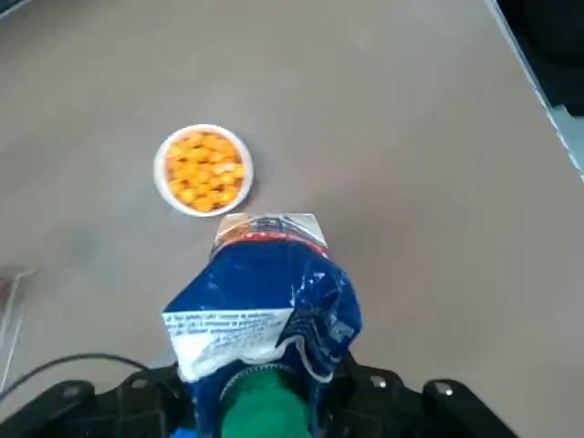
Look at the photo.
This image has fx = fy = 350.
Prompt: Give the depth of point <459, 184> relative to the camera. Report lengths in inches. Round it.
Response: approximately 22 in

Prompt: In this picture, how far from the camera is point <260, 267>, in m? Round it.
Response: approximately 0.10 m

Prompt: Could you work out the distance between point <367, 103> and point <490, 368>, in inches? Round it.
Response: approximately 19 in

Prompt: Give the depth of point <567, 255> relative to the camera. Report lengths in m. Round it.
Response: approximately 0.58 m

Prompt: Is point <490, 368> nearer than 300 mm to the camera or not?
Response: no

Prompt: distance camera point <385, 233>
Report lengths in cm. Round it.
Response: approximately 54 cm

